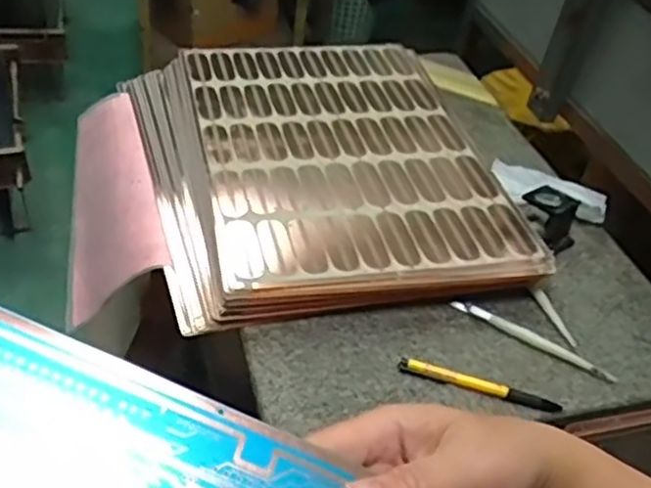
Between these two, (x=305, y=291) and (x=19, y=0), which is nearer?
(x=305, y=291)

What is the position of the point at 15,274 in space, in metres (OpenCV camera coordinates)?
(-0.621, 0.060, 1.328)

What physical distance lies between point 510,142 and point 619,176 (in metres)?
0.15

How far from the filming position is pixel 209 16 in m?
1.62

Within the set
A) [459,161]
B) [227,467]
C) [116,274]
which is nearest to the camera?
[227,467]

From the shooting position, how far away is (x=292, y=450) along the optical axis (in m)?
0.28

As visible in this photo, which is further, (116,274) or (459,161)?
(459,161)

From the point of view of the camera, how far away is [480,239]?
2.174 feet

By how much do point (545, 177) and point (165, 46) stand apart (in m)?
1.11

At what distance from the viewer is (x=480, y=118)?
0.91 meters

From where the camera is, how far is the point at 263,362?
0.57 metres

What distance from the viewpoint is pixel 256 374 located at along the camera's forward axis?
0.56 m

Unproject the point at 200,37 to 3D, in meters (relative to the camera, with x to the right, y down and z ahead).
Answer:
(-0.305, -0.500, 1.648)

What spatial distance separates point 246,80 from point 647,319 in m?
0.51

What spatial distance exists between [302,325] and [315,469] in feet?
1.08

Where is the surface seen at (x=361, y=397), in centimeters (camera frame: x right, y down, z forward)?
(2.9, 12.5, 55.4)

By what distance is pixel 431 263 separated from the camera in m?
0.62

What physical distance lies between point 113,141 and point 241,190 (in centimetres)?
21.2

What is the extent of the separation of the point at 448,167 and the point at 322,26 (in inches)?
45.64

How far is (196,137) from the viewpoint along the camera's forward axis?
754mm

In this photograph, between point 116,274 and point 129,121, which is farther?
point 129,121

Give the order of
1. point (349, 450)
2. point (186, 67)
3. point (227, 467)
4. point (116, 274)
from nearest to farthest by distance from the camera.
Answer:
point (227, 467), point (349, 450), point (116, 274), point (186, 67)

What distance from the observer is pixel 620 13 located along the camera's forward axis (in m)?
0.71
